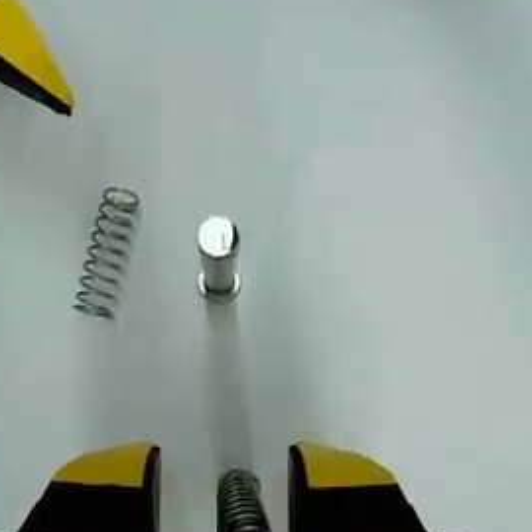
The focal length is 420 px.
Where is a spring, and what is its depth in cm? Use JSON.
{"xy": [117, 219], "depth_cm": 17.3}
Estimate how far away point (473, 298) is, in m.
0.161
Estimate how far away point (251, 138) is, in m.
0.182
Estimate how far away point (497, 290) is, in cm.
16.1
